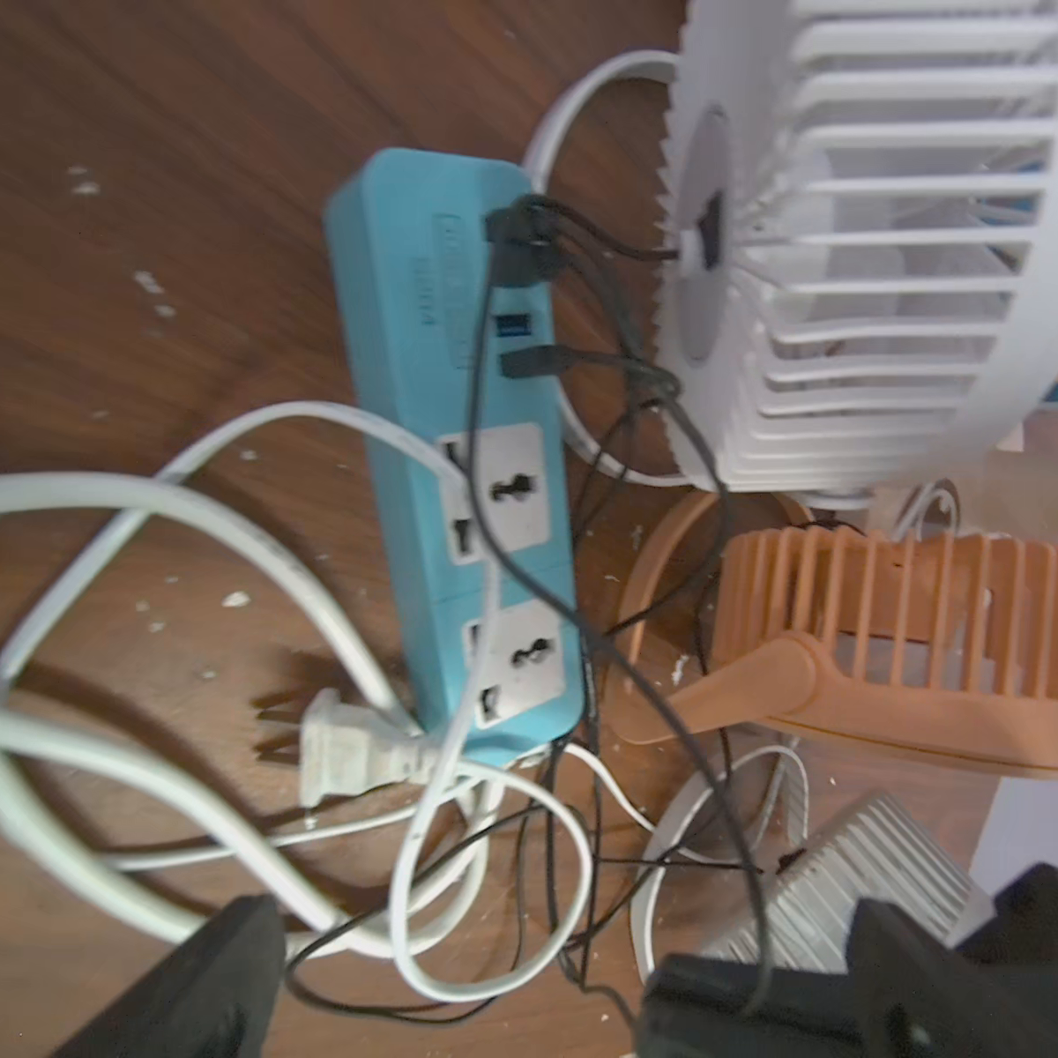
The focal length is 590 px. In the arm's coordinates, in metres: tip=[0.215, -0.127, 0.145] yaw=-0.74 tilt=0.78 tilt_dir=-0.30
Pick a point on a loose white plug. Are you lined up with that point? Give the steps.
Loose white plug: pixel (345, 741)
Spot straight below the gripper: (298, 672)
Offset right in the image ≈ 0.004 m
Offset up in the image ≈ -0.014 m
Image right, in the arm's axes = (cos(yaw), sin(yaw)) = (cos(-0.74), sin(-0.74)) = (0.738, -0.674)
Image up, in the arm's axes = (-sin(yaw), cos(yaw)) = (0.674, 0.738)
Move = offset right × image right + offset up × image up = 0.004 × (0.738, -0.674) + (-0.014) × (0.674, 0.738) = (-0.006, -0.013) m
New position = tip + move = (0.215, -0.127) + (-0.006, -0.013) = (0.209, -0.140) m
Distance to move = √((-0.006)² + (-0.013)²) = 0.014 m
Lined up (within 0.02 m)? 0.014 < 0.02, so yes
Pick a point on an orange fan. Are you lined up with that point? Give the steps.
Orange fan: pixel (902, 631)
Spot straight below the gripper: (298, 672)
Offset right in the image ≈ 0.131 m
Offset up in the image ≈ 0.014 m
Image right, in the arm's axes = (cos(yaw), sin(yaw)) = (cos(-0.74), sin(-0.74)) = (0.738, -0.674)
Image up, in the arm's axes = (-sin(yaw), cos(yaw)) = (0.674, 0.738)
Move = offset right × image right + offset up × image up = 0.131 × (0.738, -0.674) + 0.014 × (0.674, 0.738) = (0.106, -0.078) m
New position = tip + move = (0.215, -0.127) + (0.106, -0.078) = (0.321, -0.205) m
Distance to move = √(0.106² + (-0.078)²) = 0.132 m
Lined up (within 0.02 m)? 0.132 ≥ 0.02, so no
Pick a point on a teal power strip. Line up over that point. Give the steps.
Teal power strip: pixel (445, 514)
Spot straight below the gripper: (298, 672)
Offset right in the image ≈ 0.033 m
Offset up in the image ≈ 0.047 m
Image right, in the arm's axes = (cos(yaw), sin(yaw)) = (cos(-0.74), sin(-0.74)) = (0.738, -0.674)
Image up, in the arm's axes = (-sin(yaw), cos(yaw)) = (0.674, 0.738)
Move = offset right × image right + offset up × image up = 0.033 × (0.738, -0.674) + 0.047 × (0.674, 0.738) = (0.056, 0.012) m
New position = tip + move = (0.215, -0.127) + (0.056, 0.012) = (0.271, -0.115) m
Distance to move = √(0.056² + 0.012²) = 0.057 m
Lined up already (within 0.02 m)? 0.057 ≥ 0.02, so no
